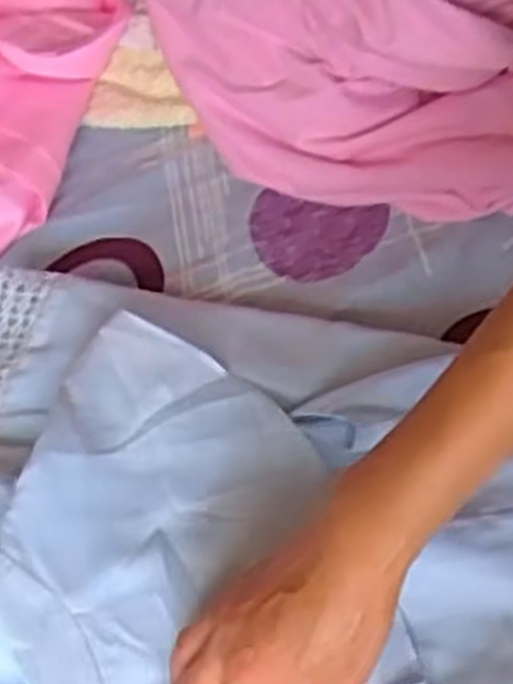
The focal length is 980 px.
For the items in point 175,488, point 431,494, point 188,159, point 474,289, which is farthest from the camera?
point 188,159

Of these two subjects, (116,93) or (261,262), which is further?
(116,93)

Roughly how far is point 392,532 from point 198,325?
215 mm

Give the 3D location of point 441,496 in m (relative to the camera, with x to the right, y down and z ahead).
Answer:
(0.073, 0.061, 0.388)

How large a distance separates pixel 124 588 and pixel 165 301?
0.565 ft

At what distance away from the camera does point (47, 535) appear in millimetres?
501

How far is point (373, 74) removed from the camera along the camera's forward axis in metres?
0.592

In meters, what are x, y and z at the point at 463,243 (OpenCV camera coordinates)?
(0.128, -0.061, 0.599)

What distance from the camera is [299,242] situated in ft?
2.043

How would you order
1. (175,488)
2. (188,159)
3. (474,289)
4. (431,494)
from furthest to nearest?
1. (188,159)
2. (474,289)
3. (175,488)
4. (431,494)

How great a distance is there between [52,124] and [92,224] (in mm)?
83

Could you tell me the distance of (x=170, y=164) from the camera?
669mm

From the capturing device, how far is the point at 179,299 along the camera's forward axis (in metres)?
0.602

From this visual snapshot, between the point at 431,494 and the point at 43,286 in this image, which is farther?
the point at 43,286

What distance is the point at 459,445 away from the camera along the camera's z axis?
38.2 centimetres

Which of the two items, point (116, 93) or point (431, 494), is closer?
point (431, 494)

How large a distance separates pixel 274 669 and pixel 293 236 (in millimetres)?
295

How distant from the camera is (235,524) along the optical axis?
0.507m

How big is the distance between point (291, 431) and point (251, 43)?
25.5 cm

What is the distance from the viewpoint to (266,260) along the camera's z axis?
2.023 ft

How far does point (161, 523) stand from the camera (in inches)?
20.22

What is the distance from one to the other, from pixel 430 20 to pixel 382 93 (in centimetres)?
8.7

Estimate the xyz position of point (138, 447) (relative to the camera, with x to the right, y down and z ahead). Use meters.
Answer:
(-0.061, 0.055, 0.531)
